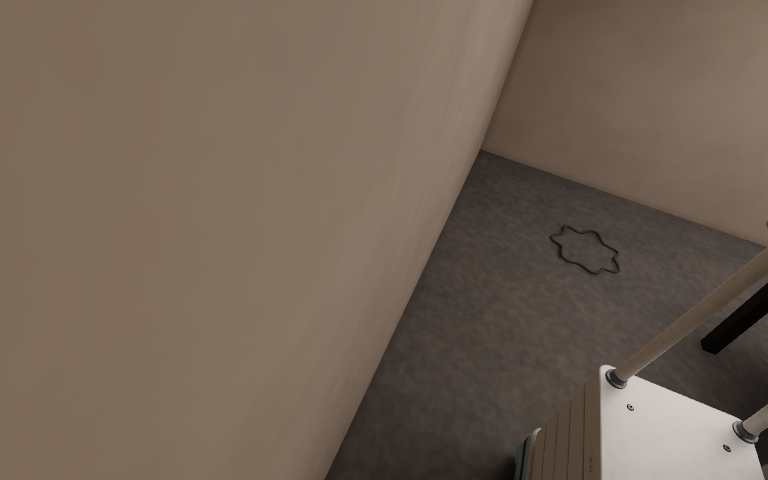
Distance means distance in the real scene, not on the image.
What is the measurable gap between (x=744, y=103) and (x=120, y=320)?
3206 millimetres

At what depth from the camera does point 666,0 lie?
226.2 cm

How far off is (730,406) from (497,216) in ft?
4.548

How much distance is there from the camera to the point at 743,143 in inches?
98.91

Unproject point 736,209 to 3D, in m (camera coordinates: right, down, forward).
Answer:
(2.297, -0.199, 2.738)

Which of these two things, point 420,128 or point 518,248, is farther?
point 518,248

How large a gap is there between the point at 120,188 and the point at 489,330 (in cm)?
186.8

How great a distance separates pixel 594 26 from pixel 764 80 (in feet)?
3.110

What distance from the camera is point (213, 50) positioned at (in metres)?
0.179

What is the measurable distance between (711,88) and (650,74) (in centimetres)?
33.2

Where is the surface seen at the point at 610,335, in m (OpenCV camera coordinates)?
(1.070, 0.451, 1.985)

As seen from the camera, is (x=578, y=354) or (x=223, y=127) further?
(x=578, y=354)

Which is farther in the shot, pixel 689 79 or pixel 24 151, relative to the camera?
pixel 689 79

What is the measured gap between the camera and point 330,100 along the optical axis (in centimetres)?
31.0

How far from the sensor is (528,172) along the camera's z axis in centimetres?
300.8

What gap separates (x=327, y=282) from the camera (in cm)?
49.1

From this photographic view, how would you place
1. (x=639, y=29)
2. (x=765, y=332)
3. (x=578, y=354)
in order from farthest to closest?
(x=639, y=29)
(x=765, y=332)
(x=578, y=354)

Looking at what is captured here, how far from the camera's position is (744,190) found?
8.716ft

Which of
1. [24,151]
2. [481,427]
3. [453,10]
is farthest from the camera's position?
[481,427]

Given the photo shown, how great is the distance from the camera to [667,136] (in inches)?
103.90

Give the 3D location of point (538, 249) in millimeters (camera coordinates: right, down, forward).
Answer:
(873, 54, 2375)

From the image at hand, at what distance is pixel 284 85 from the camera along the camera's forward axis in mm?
243

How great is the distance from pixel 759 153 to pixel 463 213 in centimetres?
180.6
